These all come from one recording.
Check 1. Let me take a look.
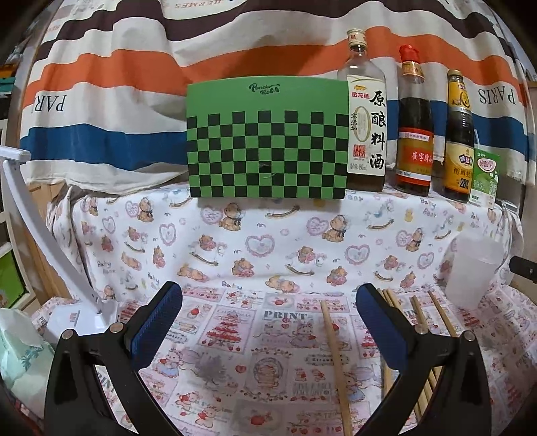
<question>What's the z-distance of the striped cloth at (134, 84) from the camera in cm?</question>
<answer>Looks like 20 centimetres.</answer>
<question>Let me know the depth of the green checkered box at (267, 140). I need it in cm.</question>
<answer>Roughly 20 centimetres.</answer>
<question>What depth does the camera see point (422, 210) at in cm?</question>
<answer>Close to 23 centimetres.</answer>
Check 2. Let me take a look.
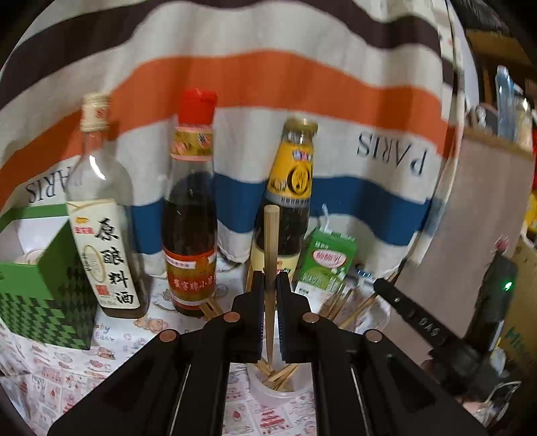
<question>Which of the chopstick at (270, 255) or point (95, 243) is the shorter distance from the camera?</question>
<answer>The chopstick at (270, 255) is nearer the lens.</answer>
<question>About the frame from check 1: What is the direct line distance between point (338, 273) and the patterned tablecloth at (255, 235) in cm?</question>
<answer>Best guess: 13 centimetres.</answer>
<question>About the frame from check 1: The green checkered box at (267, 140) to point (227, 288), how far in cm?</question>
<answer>roughly 21 centimetres</answer>
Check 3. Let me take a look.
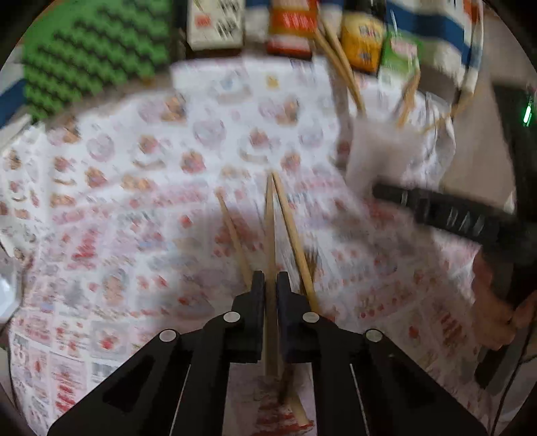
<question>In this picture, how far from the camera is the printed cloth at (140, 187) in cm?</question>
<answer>Maybe 23 centimetres.</answer>
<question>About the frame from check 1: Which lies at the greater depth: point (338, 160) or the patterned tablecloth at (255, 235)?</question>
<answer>The patterned tablecloth at (255, 235), by depth.</answer>
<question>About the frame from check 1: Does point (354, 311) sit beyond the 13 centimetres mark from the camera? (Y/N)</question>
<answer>Y.</answer>
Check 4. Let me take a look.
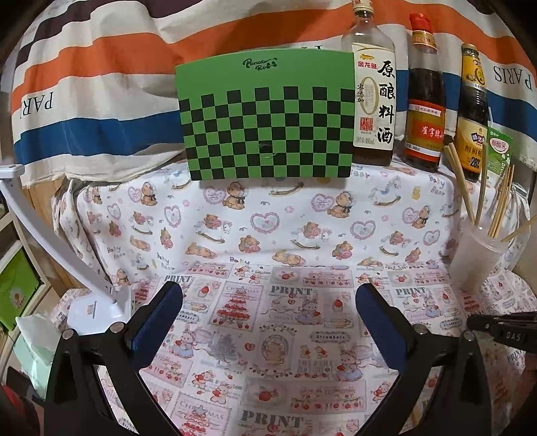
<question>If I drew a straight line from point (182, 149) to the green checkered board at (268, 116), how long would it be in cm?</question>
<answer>Around 18 centimetres.</answer>
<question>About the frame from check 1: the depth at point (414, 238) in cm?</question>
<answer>Somewhere near 25 centimetres.</answer>
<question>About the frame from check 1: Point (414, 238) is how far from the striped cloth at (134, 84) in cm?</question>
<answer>Roughly 47 centimetres.</answer>
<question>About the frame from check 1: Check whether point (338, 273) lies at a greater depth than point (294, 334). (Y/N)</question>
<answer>Y.</answer>
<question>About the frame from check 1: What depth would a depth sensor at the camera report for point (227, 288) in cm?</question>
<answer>Its depth is about 29 centimetres.</answer>
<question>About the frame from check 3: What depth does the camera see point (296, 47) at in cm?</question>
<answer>18 centimetres, roughly.</answer>
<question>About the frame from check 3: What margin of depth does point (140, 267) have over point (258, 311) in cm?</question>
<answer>Just about 7 centimetres.</answer>
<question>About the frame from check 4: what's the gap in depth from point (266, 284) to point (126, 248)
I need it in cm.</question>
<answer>Looks like 5 centimetres.</answer>
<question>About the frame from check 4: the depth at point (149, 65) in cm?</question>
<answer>18 centimetres, roughly.</answer>
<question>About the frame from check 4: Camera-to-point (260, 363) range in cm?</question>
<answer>Its depth is about 17 centimetres.</answer>
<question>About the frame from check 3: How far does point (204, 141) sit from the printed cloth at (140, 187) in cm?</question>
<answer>Roughly 10 centimetres in a straight line.</answer>
